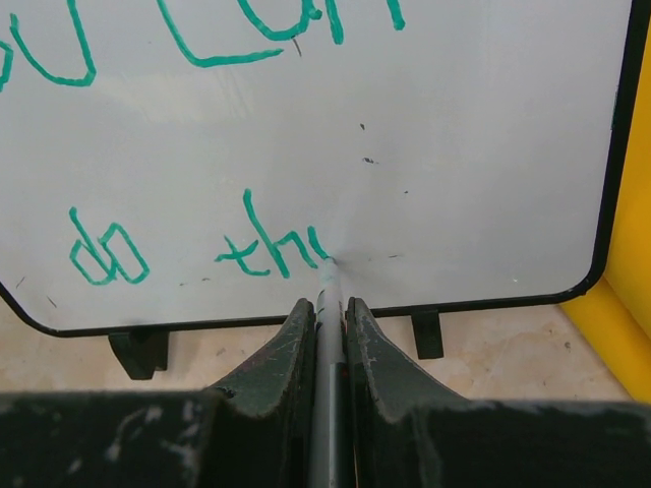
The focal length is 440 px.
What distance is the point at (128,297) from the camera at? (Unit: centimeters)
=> About 23.3 centimeters
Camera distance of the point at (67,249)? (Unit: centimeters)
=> About 22.0 centimeters
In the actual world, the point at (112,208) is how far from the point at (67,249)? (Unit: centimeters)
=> About 4.0 centimeters
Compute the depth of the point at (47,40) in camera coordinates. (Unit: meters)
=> About 0.161 meters
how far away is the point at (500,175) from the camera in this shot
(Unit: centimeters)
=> About 16.5 centimeters
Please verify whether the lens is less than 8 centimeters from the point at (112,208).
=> No
